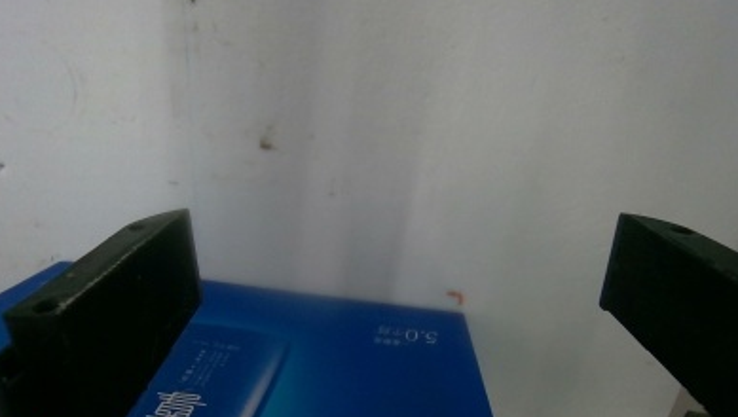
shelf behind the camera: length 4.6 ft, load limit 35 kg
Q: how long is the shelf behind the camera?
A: the shelf behind the camera is 4.6 ft long.
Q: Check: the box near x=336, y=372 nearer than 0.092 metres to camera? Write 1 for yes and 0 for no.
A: 0
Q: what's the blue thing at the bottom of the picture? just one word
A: box
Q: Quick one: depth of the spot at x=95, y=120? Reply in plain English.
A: Estimated at 0.214 metres.
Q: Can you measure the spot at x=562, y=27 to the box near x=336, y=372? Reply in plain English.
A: Best guess: 0.187 metres.
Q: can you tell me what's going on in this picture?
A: a blue box with white printing lies on a scuffed pale surface, seen between two black gripper fingers.
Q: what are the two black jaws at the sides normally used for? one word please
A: gripping
